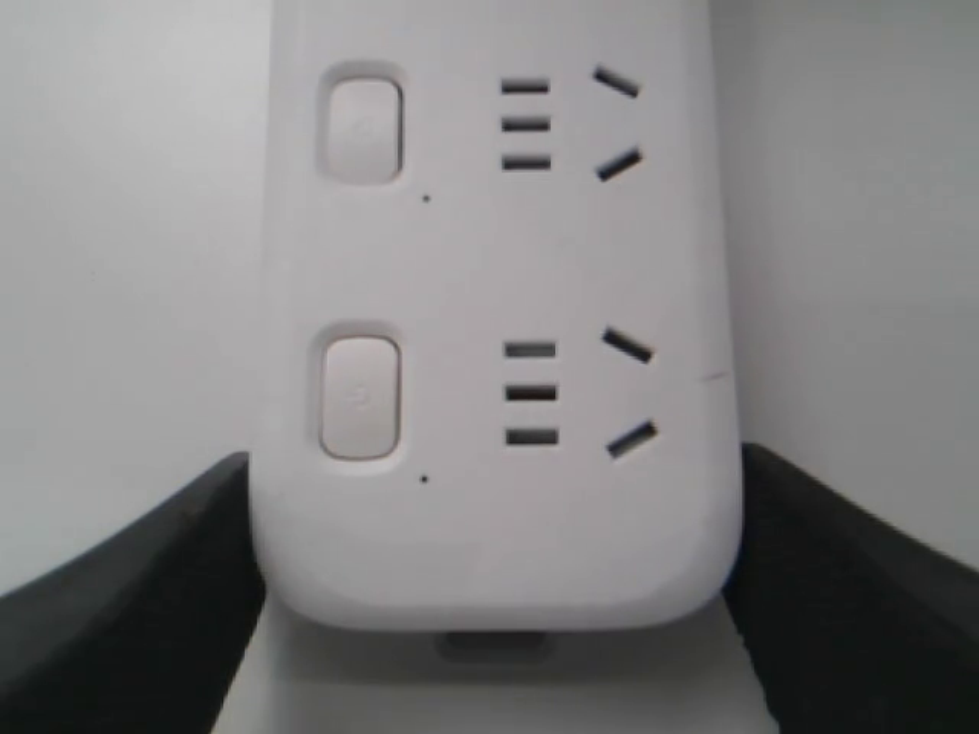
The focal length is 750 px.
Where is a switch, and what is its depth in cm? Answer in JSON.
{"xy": [361, 366], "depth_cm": 11.0}
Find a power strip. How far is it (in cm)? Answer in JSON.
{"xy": [497, 439], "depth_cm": 10.7}
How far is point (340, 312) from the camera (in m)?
0.112
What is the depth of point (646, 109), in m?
0.120
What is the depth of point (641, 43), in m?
0.123
